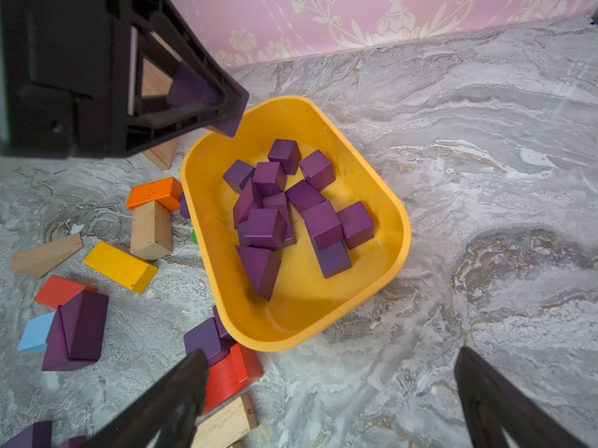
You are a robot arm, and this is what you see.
To line up with the red block at column 228, row 372, the gripper must shift left.
The lateral correction needed for the dozen purple bricks at column 305, row 196 is to the left.
As shown by the wrist cam, the gripper reaches the red block at column 228, row 372 in aim by moving down.
